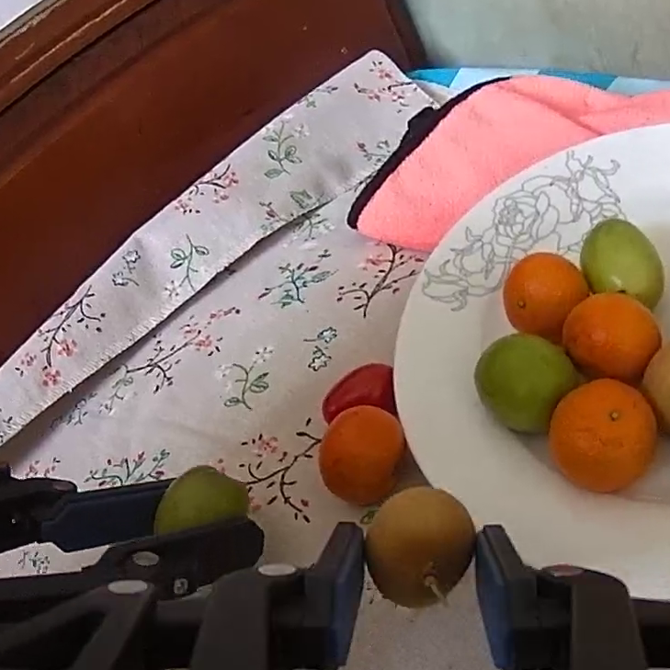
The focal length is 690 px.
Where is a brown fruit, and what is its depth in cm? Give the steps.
Location: (419, 556)
Edges: (383, 596), (451, 496)
Size in the image = sqrt((451 - 383)**2 + (596 - 496)**2) = 121 px
Physical size ~ 2.5 cm
Depth = focal length * physical size / size in the image = 690 * 2.5 / 121 = 14.3 cm
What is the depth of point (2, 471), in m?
0.189
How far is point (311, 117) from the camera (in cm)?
40.6
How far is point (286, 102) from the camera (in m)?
0.418
